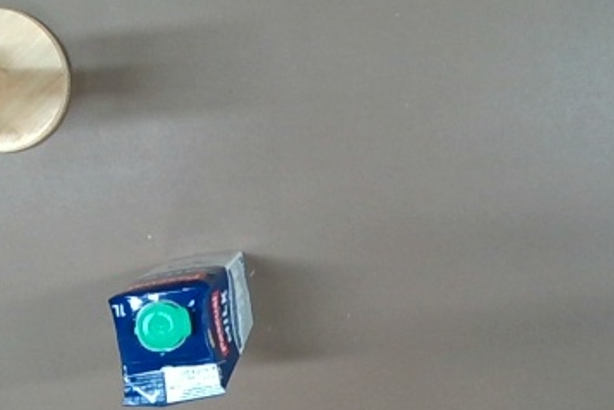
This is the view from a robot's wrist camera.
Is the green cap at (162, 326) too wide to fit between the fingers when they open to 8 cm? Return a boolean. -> false
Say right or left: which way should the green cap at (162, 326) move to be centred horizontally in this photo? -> right
